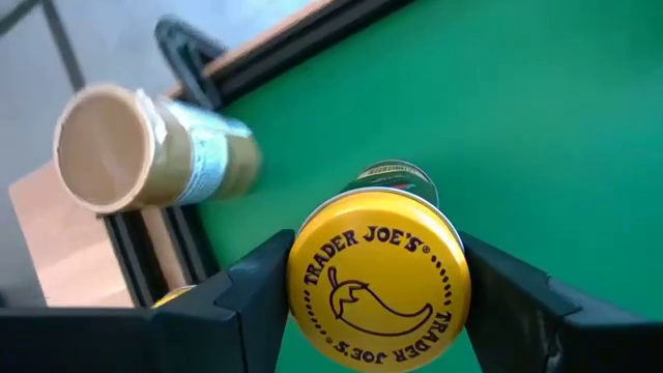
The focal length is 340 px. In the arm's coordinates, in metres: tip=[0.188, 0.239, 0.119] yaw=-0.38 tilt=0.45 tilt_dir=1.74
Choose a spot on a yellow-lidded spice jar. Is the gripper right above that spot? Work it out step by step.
Yellow-lidded spice jar: pixel (378, 285)
Where the gripper would land: (365, 248)
Error right in the picture ≈ 0.008 m
Error up in the picture ≈ -0.004 m
Picture right, in the arm's axes = (cos(yaw), sin(yaw)) = (cos(-0.38), sin(-0.38)) = (0.929, -0.371)
Picture up, in the arm's axes = (-sin(yaw), cos(yaw)) = (0.371, 0.929)
Move = error right × picture right + error up × picture up = 0.008 × (0.929, -0.371) + (-0.004) × (0.371, 0.929) = (0.006, -0.007) m
Goal = tip + move = (0.188, 0.239) + (0.006, -0.007) = (0.194, 0.232) m
Length of the move = √(0.006² + (-0.007)²) = 0.009 m
Lined up (within 0.02 m)? 0.009 < 0.02, so yes
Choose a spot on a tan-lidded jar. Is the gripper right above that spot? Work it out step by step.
Tan-lidded jar: pixel (104, 145)
Where the gripper would land: (365, 248)
Error right in the picture ≈ -0.123 m
Error up in the picture ≈ 0.042 m
Picture right, in the arm's axes = (cos(yaw), sin(yaw)) = (cos(-0.38), sin(-0.38)) = (0.929, -0.371)
Picture up, in the arm's axes = (-sin(yaw), cos(yaw)) = (0.371, 0.929)
Move = error right × picture right + error up × picture up = -0.123 × (0.929, -0.371) + 0.042 × (0.371, 0.929) = (-0.099, 0.085) m
Goal = tip + move = (0.188, 0.239) + (-0.099, 0.085) = (0.089, 0.324) m
Length of the move = √((-0.099)² + 0.085²) = 0.130 m
Lined up (within 0.02 m)? 0.130 ≥ 0.02, so no
